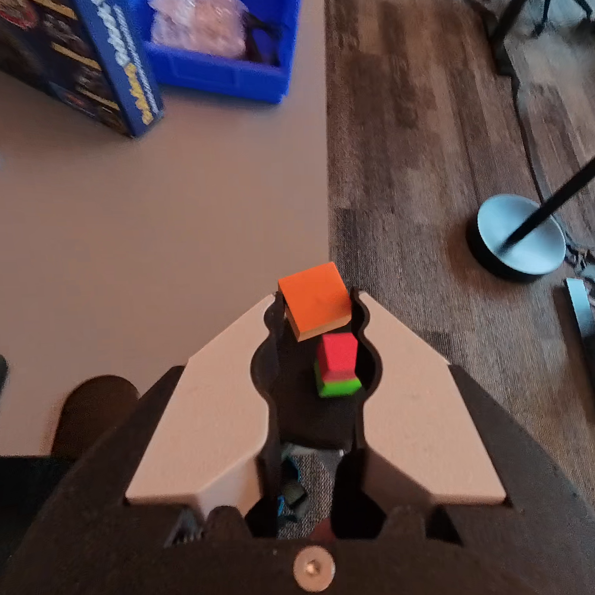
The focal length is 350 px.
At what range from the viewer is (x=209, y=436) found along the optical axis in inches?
2.84

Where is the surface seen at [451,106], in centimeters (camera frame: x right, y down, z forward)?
(76.2, -91.0, 174.6)

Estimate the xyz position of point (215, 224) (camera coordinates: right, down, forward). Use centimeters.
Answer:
(-8.9, -7.6, 40.1)

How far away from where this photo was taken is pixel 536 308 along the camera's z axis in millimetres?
1262

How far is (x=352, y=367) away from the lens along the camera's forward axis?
212 mm

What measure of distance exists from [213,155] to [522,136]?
1.84 m

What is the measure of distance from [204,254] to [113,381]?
15.3cm

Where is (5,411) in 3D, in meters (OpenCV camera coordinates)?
(-0.237, 0.096, 0.292)

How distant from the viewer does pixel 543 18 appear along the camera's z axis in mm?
2089

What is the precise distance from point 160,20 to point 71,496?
56.0 centimetres

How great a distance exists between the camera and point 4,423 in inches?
11.34

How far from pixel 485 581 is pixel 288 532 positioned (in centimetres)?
98.8

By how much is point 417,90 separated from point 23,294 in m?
1.94

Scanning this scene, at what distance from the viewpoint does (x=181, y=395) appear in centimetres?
8.3

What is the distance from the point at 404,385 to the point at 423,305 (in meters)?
1.22

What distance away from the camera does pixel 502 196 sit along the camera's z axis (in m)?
1.41

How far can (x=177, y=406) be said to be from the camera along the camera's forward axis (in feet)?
0.26

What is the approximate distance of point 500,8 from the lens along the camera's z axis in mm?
2216
